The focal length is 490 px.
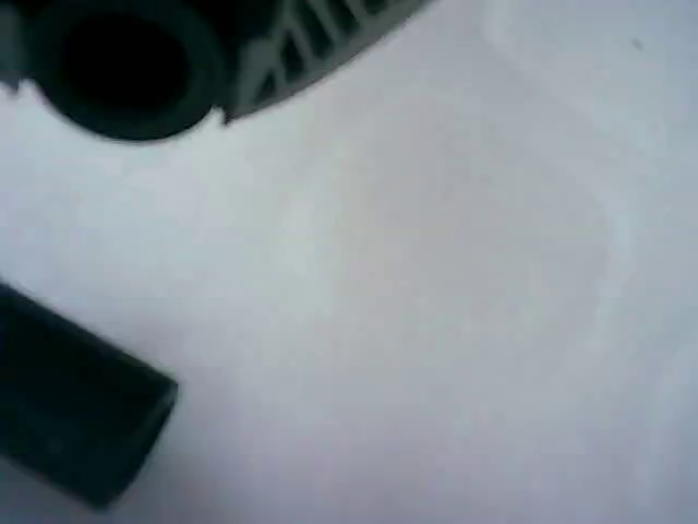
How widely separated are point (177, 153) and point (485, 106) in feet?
0.352

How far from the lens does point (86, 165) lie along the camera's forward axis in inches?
7.07

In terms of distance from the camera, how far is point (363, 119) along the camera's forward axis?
0.168 metres

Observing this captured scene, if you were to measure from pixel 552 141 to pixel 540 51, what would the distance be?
0.097ft

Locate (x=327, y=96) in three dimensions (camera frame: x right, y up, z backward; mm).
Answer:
(-5, 52, -164)

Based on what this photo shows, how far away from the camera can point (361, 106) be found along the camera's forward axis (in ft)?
0.544

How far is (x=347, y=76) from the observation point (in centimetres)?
16.2

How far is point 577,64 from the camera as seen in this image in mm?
157

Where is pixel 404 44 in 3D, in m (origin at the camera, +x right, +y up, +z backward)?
(0.019, 0.066, -0.156)

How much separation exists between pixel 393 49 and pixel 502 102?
4.0cm

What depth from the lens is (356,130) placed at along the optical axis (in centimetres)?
17.0

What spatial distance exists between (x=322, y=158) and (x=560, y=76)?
81mm

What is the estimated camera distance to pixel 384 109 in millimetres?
166

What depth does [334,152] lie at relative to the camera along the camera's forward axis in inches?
6.83
